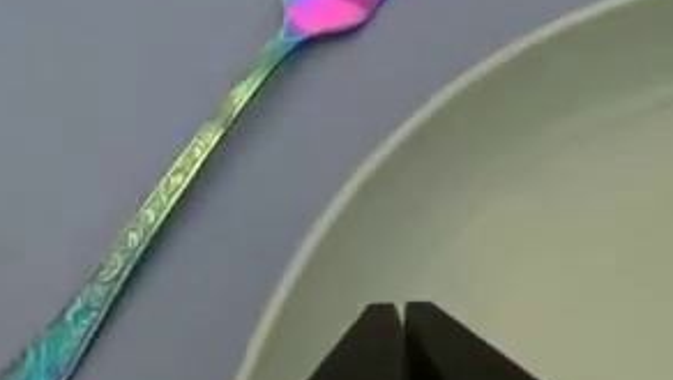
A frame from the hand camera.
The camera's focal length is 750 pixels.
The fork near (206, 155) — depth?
approx. 7.3 inches

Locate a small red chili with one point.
I'd need a view that shows the small red chili, and this one doesn't.

